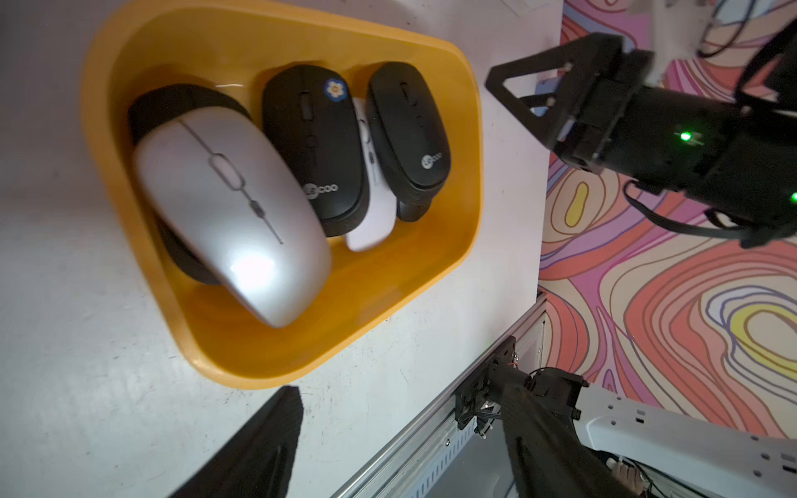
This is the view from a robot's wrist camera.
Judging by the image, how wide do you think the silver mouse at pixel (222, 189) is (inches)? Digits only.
2.2
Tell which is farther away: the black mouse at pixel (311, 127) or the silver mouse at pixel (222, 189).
black mouse
